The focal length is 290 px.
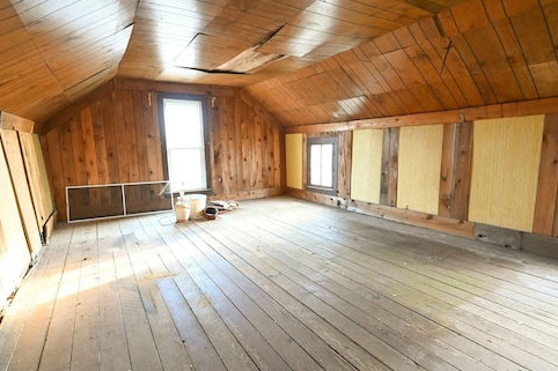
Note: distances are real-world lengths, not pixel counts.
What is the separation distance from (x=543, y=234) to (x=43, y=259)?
5079mm

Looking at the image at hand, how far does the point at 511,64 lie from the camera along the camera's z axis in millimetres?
2642

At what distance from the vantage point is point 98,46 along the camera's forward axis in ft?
7.74

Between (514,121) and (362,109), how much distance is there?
6.10 feet

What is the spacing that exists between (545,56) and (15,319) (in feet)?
14.5

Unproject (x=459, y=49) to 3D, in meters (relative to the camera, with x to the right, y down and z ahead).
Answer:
(1.64, -1.25, 2.73)

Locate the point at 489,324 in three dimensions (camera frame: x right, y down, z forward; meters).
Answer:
(1.32, 0.88, 1.89)

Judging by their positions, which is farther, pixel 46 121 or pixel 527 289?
pixel 46 121

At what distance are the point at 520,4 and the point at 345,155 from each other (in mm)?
3170

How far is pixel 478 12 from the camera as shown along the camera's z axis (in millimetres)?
2307

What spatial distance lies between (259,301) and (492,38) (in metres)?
2.83

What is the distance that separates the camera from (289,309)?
80.7 inches

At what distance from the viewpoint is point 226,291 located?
90.0 inches

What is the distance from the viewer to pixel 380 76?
141 inches

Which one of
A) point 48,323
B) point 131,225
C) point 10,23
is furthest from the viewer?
point 131,225

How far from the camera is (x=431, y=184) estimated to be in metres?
3.93

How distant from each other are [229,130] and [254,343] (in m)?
4.60

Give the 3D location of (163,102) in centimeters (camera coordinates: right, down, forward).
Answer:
(-202, -145, 505)

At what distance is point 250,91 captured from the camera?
18.6 ft

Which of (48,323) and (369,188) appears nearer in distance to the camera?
(48,323)

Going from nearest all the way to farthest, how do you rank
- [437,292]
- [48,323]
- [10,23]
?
1. [10,23]
2. [48,323]
3. [437,292]

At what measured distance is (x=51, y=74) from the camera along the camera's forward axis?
240 centimetres

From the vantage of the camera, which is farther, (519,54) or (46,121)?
(46,121)
